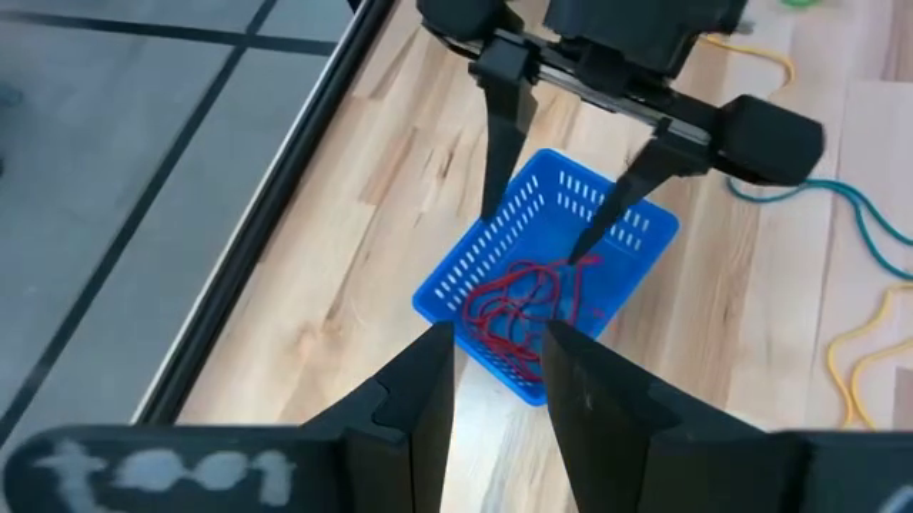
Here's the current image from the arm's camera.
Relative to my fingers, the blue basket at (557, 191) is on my right.
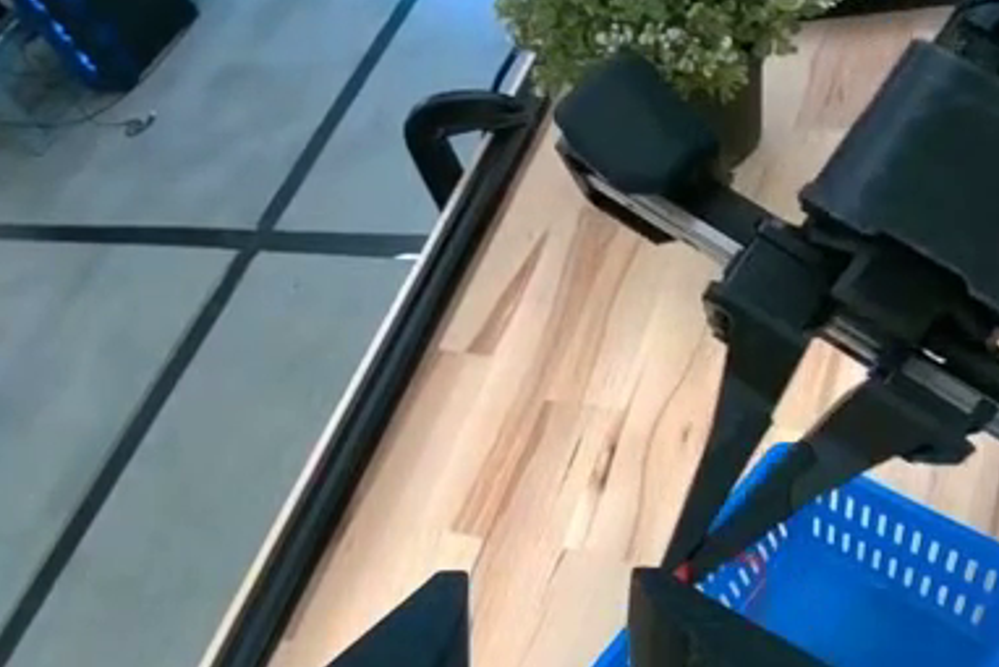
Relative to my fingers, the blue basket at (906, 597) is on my right.
